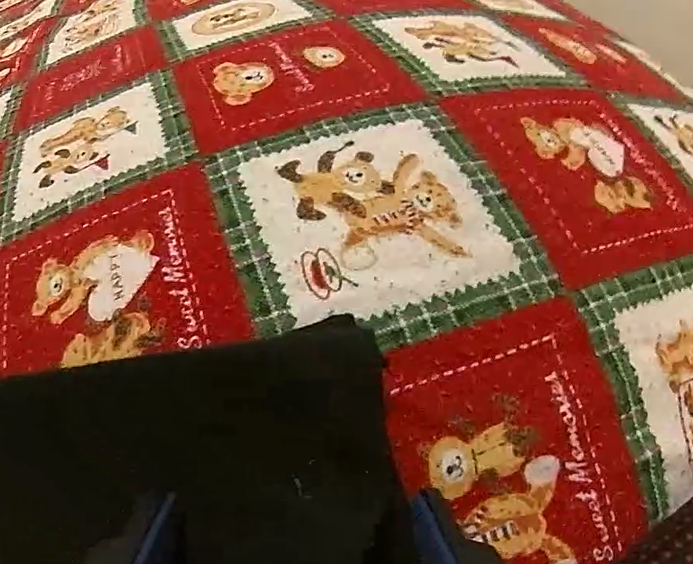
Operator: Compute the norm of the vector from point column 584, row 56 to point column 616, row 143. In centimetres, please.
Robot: 9.7 centimeters
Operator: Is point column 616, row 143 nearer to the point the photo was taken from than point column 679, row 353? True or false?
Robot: false
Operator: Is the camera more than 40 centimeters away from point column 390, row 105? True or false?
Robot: false
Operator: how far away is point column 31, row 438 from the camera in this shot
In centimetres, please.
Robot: 11.1 centimeters
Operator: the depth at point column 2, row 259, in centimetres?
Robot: 16.0 centimeters
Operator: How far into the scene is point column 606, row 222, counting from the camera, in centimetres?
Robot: 16.4 centimeters
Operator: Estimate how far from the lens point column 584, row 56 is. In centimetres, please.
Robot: 25.0 centimeters
